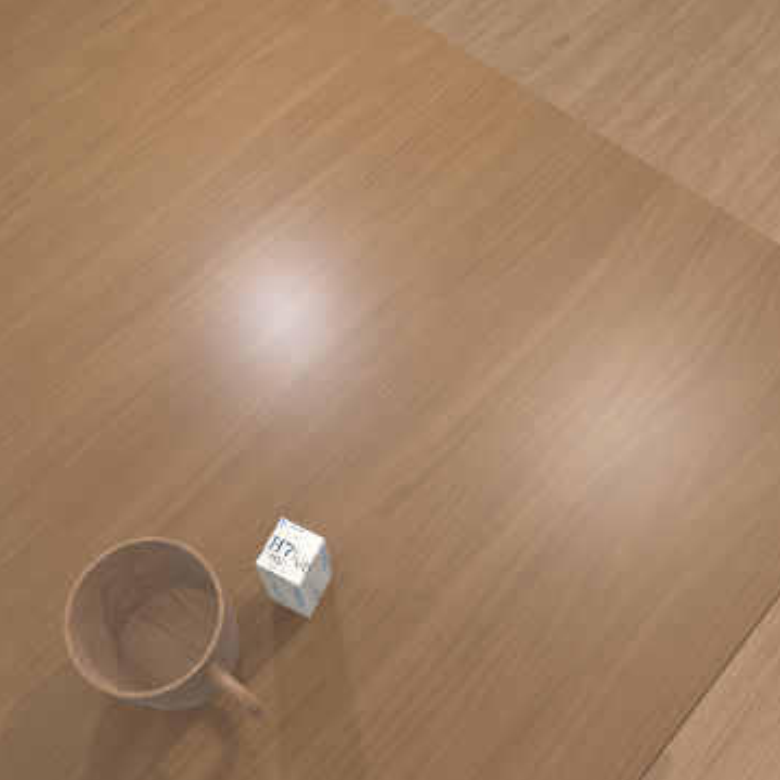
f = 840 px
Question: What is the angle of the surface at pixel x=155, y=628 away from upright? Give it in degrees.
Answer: 90

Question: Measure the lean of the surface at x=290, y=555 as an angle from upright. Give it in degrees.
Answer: 90

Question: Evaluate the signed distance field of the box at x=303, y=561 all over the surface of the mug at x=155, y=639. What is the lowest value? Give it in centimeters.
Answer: 2.4

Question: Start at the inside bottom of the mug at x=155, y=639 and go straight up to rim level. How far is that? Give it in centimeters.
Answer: 9.8

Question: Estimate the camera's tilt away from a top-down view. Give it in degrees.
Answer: 27

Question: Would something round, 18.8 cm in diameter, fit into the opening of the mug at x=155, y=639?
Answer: No.

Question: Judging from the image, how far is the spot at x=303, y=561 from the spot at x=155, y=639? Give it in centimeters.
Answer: 14.2

